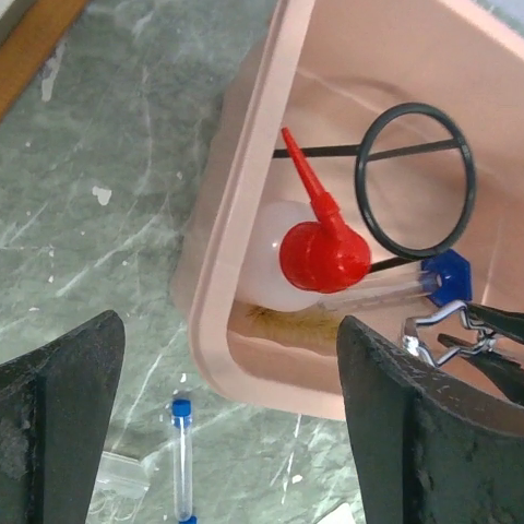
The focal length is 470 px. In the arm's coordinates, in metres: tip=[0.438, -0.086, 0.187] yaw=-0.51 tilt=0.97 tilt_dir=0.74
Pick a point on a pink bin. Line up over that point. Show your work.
Pink bin: at (350, 57)
Going straight down, the gripper lands at: (194, 310)
Gap right in the image: about 0.116 m
Gap up in the image: about 0.145 m
Image right, in the arm's axes = (cos(yaw), sin(yaw)) = (cos(-0.51), sin(-0.51)) = (0.873, -0.488)
Image up, in the arm's axes = (-sin(yaw), cos(yaw)) = (0.488, 0.873)
Move = gap right * image right + gap up * image up = 0.116 * (0.873, -0.488) + 0.145 * (0.488, 0.873) = (0.172, 0.070) m
New position = tip + move = (0.438, -0.086) + (0.172, 0.070) = (0.610, -0.016) m
Distance to move = sqrt(0.172^2 + 0.070^2) = 0.186 m
Lined up before the move (within 0.02 m)? 0.186 >= 0.02, so no
